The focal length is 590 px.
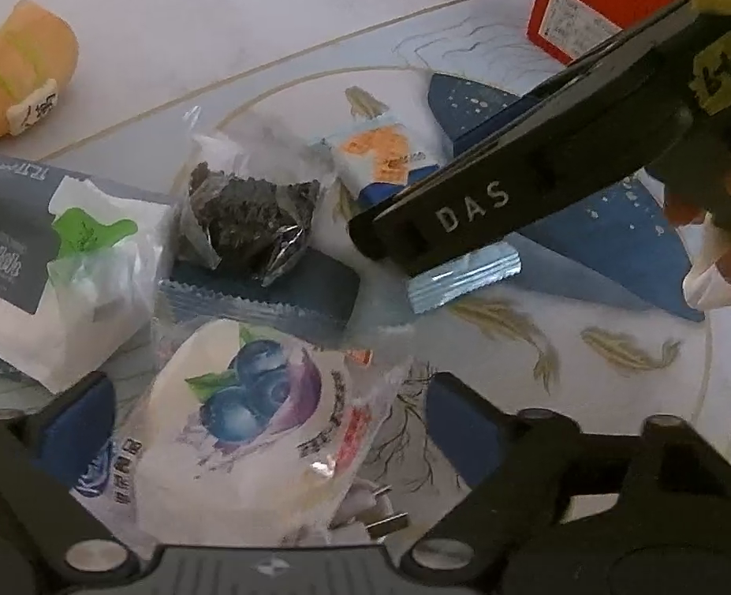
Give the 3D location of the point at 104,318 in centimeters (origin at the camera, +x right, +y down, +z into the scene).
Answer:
(-7.6, 0.7, 16.2)

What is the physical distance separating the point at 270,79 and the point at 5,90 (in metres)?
0.136

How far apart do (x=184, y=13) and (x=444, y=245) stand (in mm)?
263

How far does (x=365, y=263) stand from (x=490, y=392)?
0.228 ft

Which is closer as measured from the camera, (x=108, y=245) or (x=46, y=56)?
(x=108, y=245)

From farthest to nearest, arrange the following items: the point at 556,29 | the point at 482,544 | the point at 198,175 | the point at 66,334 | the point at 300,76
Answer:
the point at 556,29 > the point at 300,76 > the point at 198,175 > the point at 66,334 > the point at 482,544

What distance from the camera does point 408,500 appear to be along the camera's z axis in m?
0.178

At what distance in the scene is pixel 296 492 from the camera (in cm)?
12.1

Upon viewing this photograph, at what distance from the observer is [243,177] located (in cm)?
22.2

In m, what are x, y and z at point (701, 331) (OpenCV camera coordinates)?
(0.157, 0.019, 0.242)

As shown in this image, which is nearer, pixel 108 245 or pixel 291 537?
pixel 291 537

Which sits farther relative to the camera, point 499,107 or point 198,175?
point 499,107

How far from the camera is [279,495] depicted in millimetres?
120

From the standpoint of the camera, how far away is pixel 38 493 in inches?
2.65

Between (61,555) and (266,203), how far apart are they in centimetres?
16.0

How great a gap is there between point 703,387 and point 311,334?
0.558 feet

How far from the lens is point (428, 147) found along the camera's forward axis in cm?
27.8

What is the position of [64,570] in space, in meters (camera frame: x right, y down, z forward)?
(-0.032, 0.032, 0.055)

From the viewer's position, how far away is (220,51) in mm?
297

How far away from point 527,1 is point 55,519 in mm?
462

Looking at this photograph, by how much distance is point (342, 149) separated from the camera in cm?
24.3

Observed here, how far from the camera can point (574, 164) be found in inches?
4.80

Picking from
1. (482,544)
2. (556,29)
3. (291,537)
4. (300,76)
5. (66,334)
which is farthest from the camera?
(556,29)
